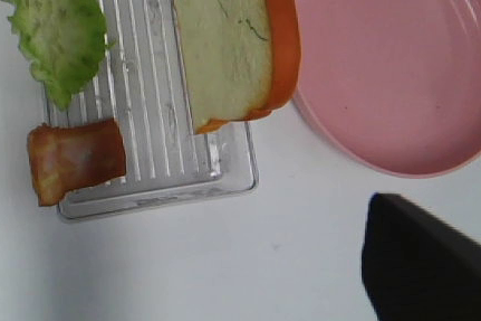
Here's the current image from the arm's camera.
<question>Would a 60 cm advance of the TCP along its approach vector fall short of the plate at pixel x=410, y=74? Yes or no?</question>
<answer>no</answer>
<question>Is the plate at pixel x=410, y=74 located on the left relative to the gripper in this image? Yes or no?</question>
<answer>no</answer>
